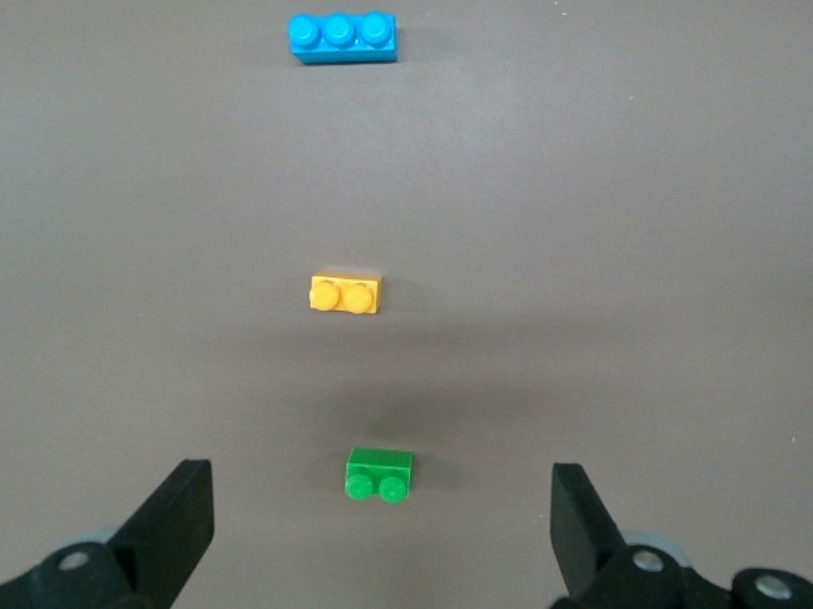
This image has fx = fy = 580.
Q: distance gripper fingertips→the bricks @ <379, 492> in centimetres? Digits only.
A: 41.9
